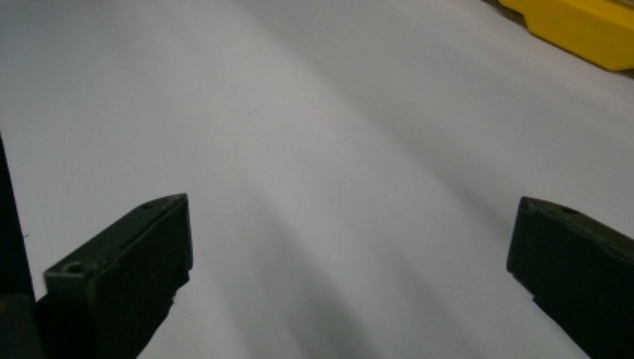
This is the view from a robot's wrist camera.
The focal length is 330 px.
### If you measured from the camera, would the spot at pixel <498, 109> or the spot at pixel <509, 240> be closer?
the spot at pixel <509, 240>

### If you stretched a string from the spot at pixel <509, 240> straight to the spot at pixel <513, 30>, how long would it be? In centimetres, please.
around 14.0 centimetres

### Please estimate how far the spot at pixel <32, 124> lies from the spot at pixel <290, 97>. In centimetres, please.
around 16.5 centimetres

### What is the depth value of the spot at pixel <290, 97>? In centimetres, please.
around 19.0 centimetres

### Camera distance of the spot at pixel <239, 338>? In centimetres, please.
around 12.6 centimetres

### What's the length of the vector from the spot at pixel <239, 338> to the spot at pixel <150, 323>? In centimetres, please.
around 7.1 centimetres

